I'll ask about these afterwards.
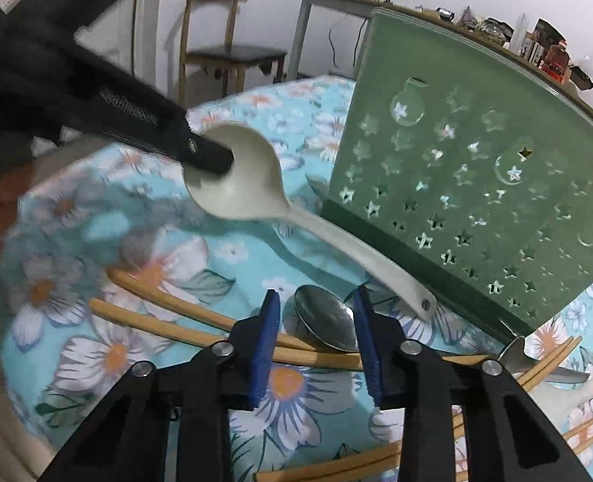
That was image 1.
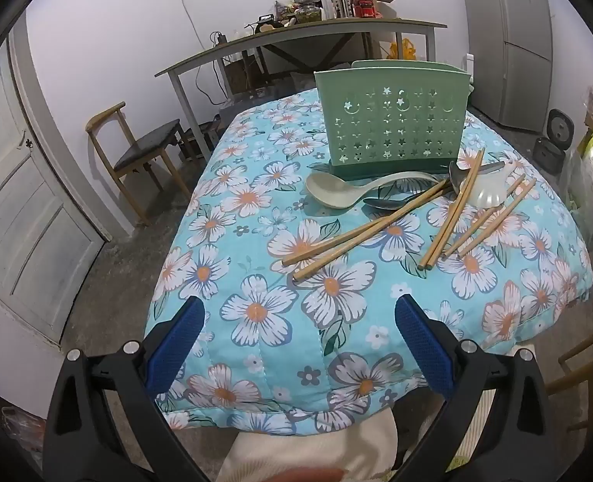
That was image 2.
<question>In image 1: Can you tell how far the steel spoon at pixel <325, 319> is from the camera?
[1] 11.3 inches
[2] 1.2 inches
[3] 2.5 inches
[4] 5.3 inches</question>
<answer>4</answer>
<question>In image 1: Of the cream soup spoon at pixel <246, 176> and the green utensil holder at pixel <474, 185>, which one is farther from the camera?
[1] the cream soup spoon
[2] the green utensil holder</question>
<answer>1</answer>
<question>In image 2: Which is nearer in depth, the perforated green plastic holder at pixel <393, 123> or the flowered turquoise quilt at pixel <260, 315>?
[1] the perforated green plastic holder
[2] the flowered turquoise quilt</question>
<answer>2</answer>
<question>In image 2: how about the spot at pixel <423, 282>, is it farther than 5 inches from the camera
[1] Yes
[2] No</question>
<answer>1</answer>
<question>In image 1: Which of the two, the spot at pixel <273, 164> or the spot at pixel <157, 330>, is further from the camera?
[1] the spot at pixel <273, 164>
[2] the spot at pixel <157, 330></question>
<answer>1</answer>
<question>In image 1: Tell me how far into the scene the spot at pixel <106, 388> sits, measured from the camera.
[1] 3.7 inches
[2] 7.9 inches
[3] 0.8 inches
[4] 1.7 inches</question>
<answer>1</answer>
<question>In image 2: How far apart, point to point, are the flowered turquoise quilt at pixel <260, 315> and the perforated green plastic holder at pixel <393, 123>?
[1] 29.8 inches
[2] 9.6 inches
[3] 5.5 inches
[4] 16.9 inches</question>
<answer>2</answer>
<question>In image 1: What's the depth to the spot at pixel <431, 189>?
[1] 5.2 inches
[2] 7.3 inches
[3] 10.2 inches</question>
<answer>1</answer>
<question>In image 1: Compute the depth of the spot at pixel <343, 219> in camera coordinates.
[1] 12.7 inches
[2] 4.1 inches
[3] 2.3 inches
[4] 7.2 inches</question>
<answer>4</answer>
